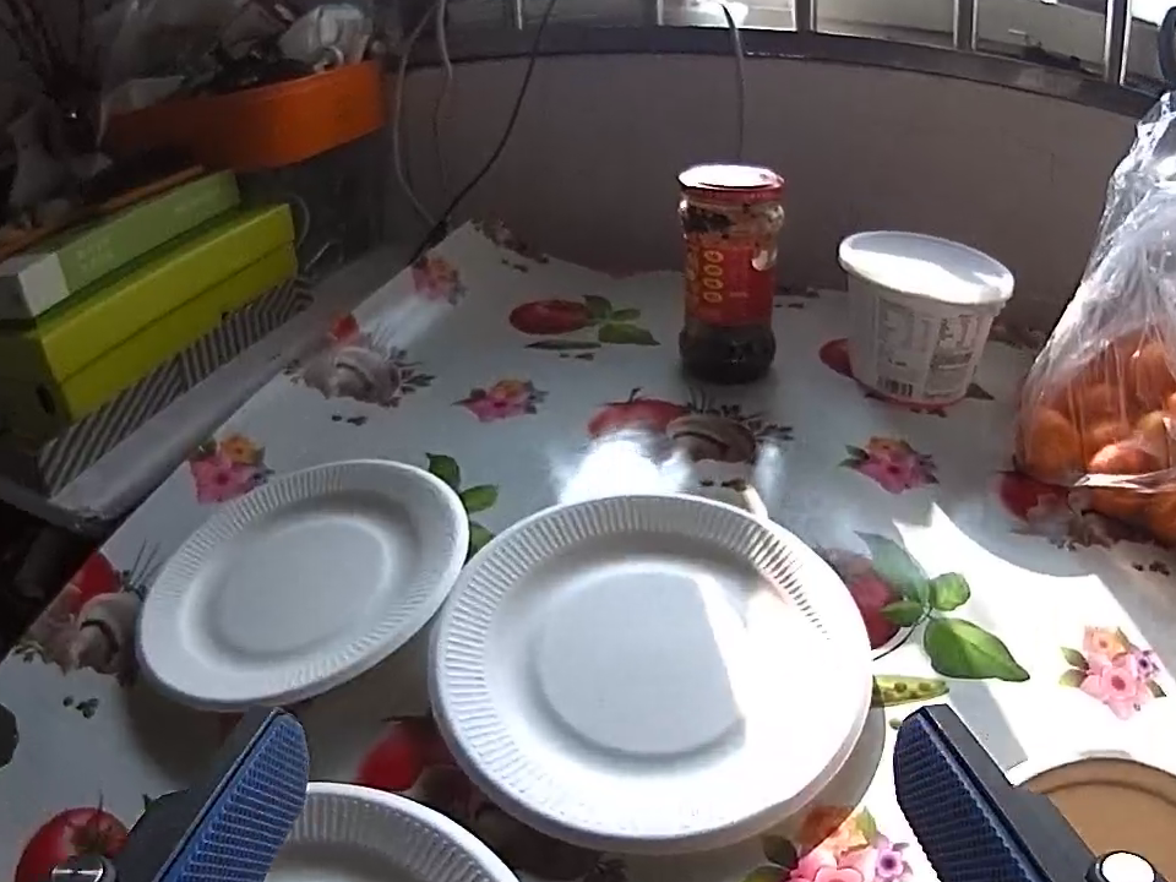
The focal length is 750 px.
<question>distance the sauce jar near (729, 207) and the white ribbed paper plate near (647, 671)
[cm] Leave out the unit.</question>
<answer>27.9</answer>
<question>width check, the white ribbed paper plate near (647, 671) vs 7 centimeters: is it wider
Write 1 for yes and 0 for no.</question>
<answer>1</answer>
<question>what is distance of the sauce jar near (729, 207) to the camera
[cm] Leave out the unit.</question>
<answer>42.1</answer>
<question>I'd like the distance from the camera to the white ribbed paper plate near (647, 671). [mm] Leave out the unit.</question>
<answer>300</answer>
